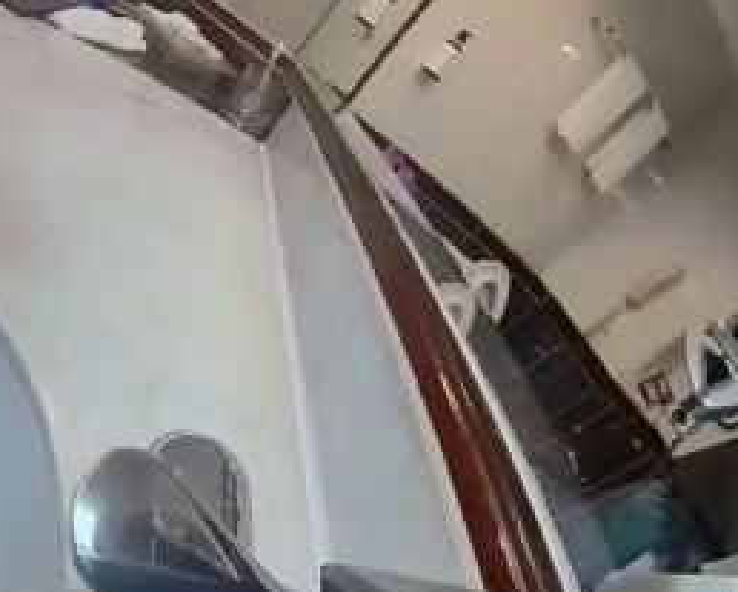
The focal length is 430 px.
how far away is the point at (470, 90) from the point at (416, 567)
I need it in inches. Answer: 55
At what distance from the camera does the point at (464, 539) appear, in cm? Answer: 18
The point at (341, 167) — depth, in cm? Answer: 46
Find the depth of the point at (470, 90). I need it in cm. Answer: 132
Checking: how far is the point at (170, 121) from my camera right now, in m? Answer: 0.54
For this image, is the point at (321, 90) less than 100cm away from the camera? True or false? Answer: true
